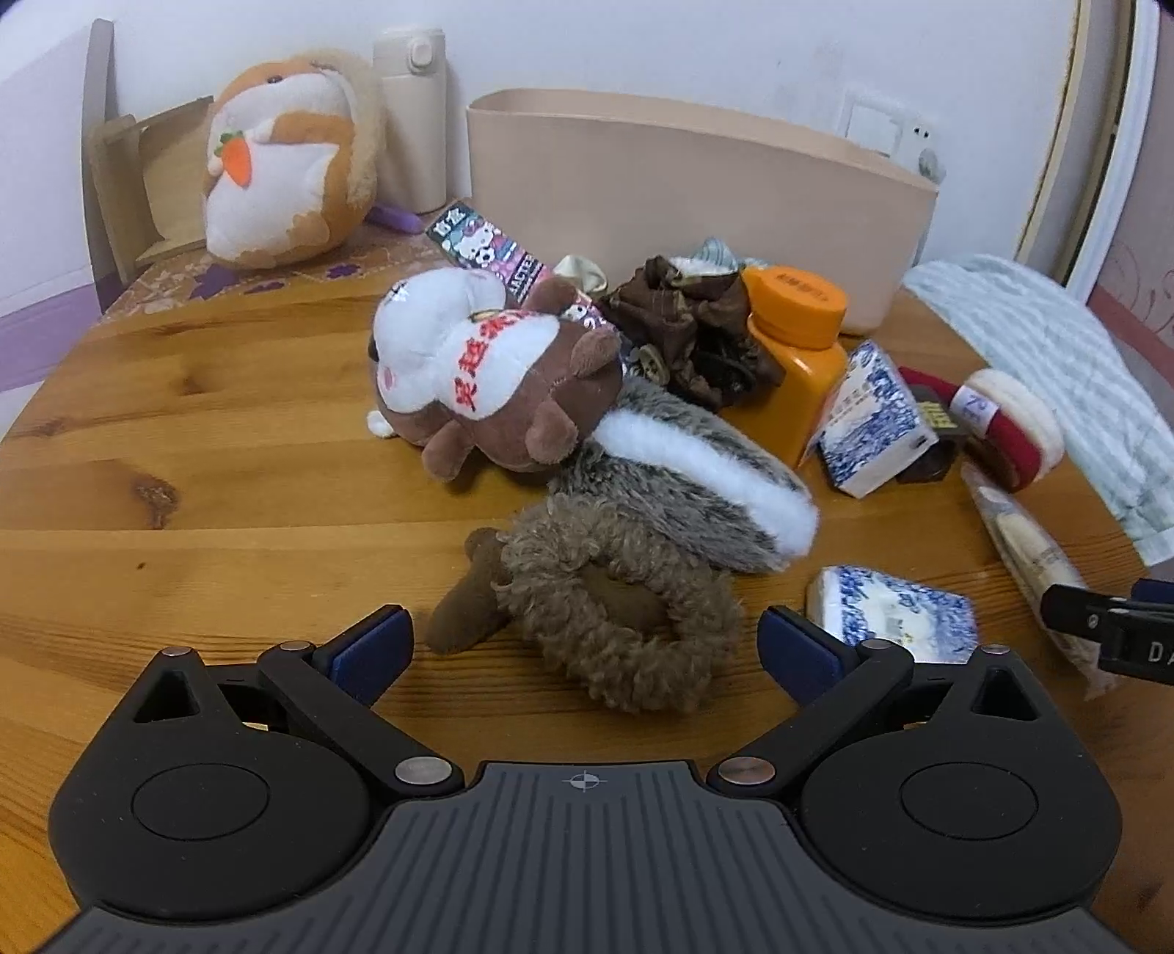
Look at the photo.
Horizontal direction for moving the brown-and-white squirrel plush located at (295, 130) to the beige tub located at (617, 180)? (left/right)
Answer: right
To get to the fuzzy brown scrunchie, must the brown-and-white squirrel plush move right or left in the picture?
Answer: right
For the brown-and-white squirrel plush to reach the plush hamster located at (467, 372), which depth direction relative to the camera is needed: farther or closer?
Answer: closer
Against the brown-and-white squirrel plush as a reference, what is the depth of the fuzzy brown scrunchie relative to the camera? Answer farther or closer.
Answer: closer
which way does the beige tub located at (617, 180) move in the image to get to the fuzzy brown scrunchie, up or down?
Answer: down
